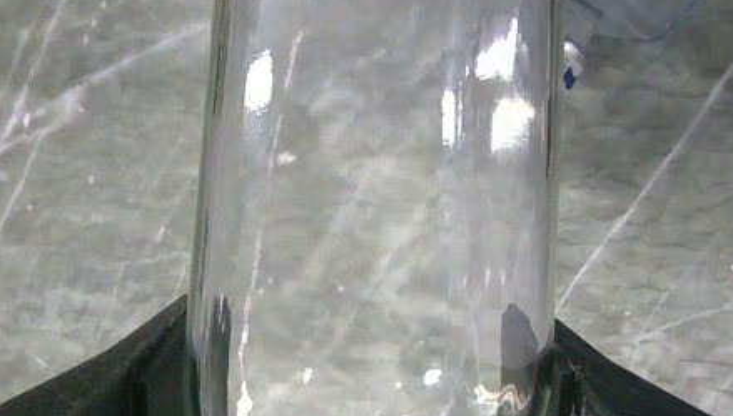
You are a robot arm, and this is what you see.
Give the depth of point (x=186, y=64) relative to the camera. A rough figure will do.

36 centimeters

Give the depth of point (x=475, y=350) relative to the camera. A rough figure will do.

11 centimeters

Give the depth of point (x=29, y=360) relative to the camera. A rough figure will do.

38 centimeters

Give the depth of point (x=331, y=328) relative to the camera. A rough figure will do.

11 centimeters

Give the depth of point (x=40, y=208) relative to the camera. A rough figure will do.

38 centimeters

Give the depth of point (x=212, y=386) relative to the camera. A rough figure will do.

12 centimeters

